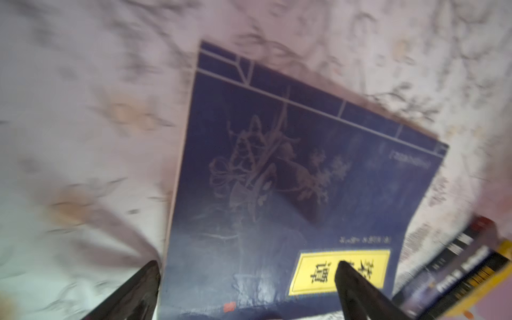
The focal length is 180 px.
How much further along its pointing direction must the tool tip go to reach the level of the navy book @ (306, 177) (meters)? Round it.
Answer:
Estimated 0.03 m.
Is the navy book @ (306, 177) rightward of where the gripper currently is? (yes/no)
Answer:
Yes.
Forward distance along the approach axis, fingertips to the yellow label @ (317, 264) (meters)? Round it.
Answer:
0.02 m or so.
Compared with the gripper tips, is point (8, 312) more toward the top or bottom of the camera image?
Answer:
Point (8, 312) is nearer the bottom of the camera image than the gripper tips.
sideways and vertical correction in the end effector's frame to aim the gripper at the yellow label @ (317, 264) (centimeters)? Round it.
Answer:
To center the yellow label @ (317, 264) on the tool axis, the gripper moves 5 cm right and 3 cm down.
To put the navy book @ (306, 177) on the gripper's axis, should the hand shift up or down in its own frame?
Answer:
To aim directly at the navy book @ (306, 177), the end effector must shift, in its own frame, up.
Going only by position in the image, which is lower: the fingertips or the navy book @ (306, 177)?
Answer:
The fingertips are lower in the image.
